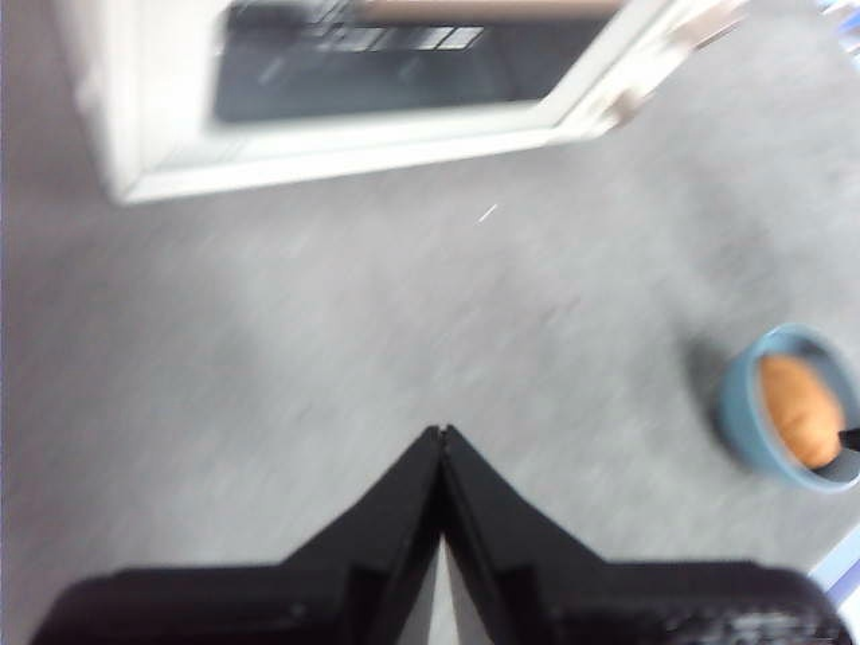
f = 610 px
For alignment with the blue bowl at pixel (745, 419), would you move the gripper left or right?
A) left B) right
B) right
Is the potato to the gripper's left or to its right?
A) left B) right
B) right
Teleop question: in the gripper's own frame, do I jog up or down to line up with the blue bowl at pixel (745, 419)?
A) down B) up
A) down
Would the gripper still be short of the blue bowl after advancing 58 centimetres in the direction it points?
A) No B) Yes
A) No
